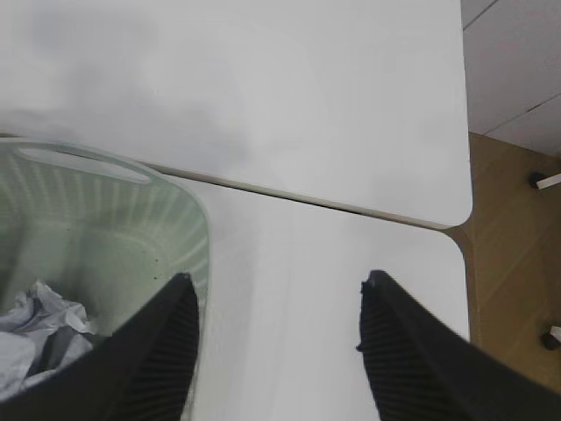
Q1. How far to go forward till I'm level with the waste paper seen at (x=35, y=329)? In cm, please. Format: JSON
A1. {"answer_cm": 9}

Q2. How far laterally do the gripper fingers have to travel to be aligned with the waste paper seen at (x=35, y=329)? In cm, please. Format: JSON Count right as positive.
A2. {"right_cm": -13}

